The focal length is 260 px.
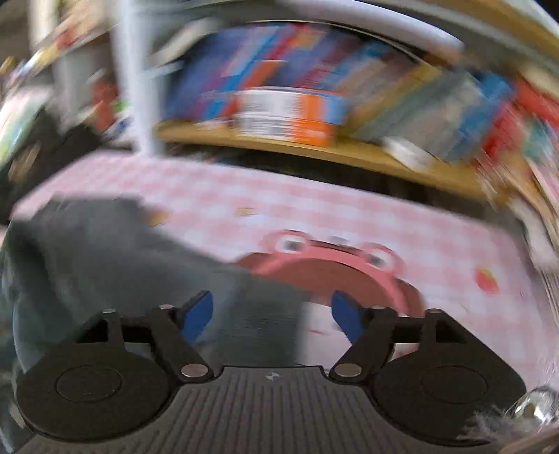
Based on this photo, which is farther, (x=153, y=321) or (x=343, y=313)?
(x=343, y=313)

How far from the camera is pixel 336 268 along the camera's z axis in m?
0.286

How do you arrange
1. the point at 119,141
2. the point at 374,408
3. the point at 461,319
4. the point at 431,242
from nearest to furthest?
1. the point at 374,408
2. the point at 461,319
3. the point at 431,242
4. the point at 119,141

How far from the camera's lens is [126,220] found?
34.0cm

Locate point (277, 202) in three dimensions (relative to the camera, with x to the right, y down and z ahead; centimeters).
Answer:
(1.2, -4.5, 38.5)

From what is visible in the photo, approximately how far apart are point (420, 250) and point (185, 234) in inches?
12.27

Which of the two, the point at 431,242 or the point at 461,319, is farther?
the point at 431,242

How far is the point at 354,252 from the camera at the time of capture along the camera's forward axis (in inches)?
11.96

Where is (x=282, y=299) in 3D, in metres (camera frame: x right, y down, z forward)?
(0.012, 0.066, 0.252)

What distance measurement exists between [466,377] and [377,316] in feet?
0.139

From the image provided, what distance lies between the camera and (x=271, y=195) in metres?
0.398

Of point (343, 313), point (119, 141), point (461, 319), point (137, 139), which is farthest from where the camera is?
point (119, 141)

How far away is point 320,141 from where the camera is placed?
1.408ft

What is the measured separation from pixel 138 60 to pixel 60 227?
1.018 feet

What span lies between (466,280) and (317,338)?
0.211 meters

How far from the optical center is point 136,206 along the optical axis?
36.7cm

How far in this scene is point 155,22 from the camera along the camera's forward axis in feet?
1.092

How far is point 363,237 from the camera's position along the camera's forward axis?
0.324 metres

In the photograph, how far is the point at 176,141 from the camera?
0.494 meters

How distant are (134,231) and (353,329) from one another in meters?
0.316

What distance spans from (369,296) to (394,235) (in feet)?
0.377

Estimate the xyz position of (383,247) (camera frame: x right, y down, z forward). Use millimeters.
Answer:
(144, 19, 308)

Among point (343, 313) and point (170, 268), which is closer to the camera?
point (343, 313)
